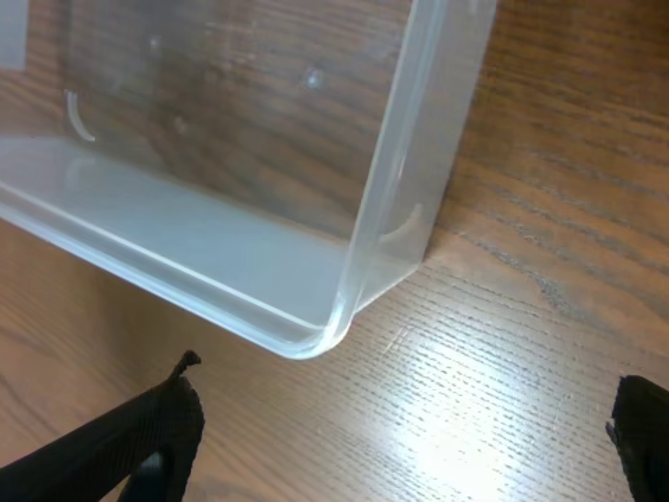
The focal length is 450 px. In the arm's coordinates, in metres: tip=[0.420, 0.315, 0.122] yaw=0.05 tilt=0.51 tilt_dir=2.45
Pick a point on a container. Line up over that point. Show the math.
Container: pixel (209, 138)
Spot straight below the gripper: (508, 300)
Offset right in the image: about -0.180 m
Offset up in the image: about 0.084 m
Image right, in the arm's axes = (cos(yaw), sin(yaw)) = (cos(0.05), sin(0.05)) = (0.999, 0.050)
Image up, in the arm's axes = (-sin(yaw), cos(yaw)) = (-0.050, 0.999)
Move = offset right * image right + offset up * image up = -0.180 * (0.999, 0.050) + 0.084 * (-0.050, 0.999) = (-0.184, 0.075) m
New position = tip + move = (0.420, 0.315) + (-0.184, 0.075) = (0.236, 0.390) m
Length of the move = sqrt((-0.184)^2 + 0.075^2) = 0.199 m
Lined up already (within 0.02 m)? 0.199 >= 0.02, so no
